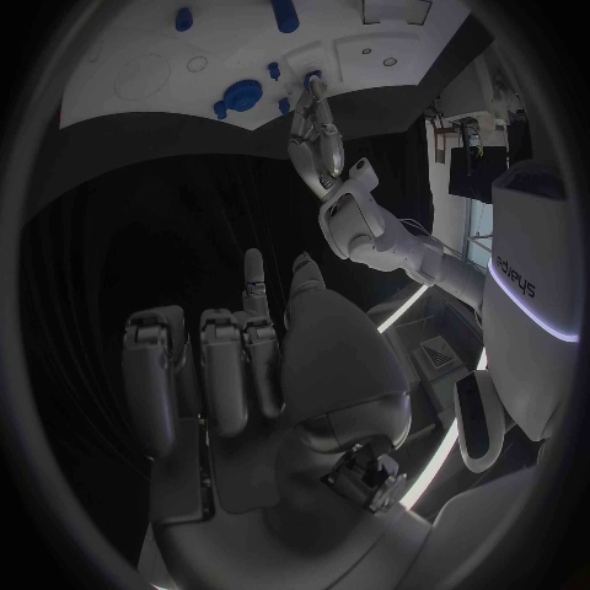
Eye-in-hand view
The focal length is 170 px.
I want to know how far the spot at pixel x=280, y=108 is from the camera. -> I'd say 23.3 cm.
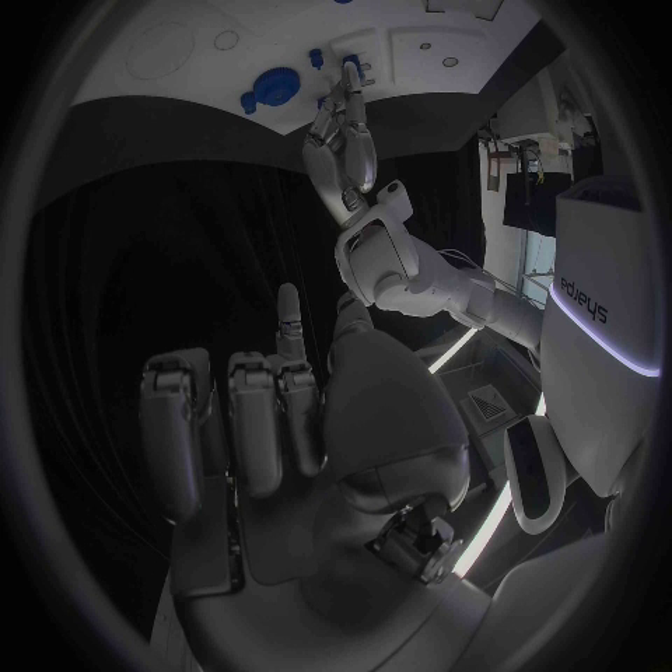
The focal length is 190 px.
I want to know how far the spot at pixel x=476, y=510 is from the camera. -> I'd say 150.7 cm.
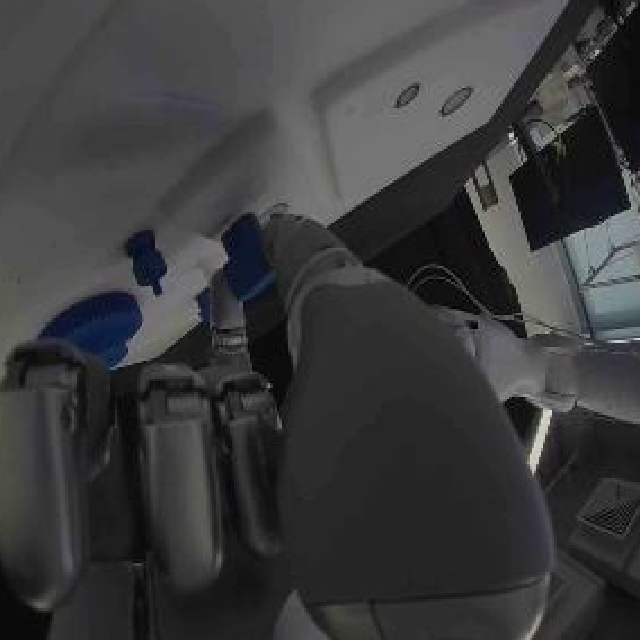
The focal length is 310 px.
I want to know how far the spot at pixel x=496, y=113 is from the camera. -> I'd say 23.5 cm.
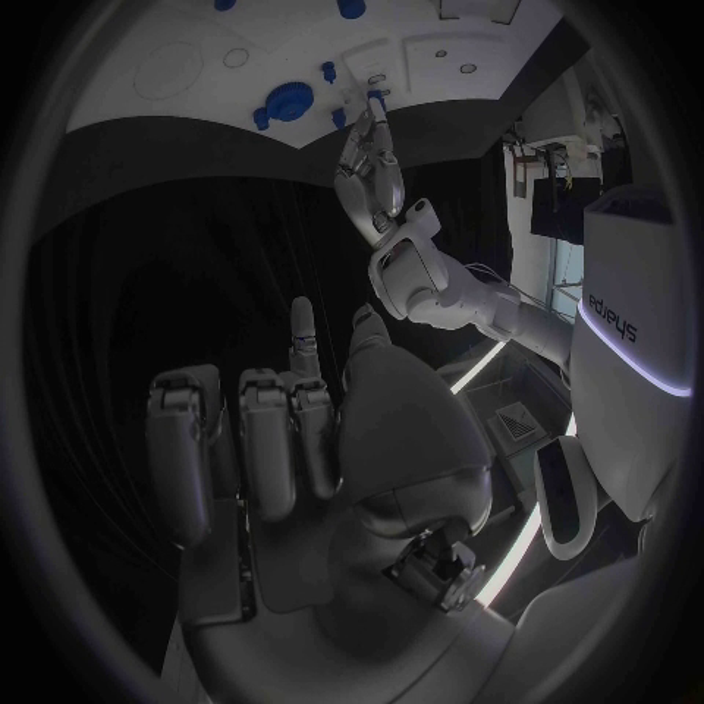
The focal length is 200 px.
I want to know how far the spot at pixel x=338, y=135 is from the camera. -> I'd say 30.1 cm.
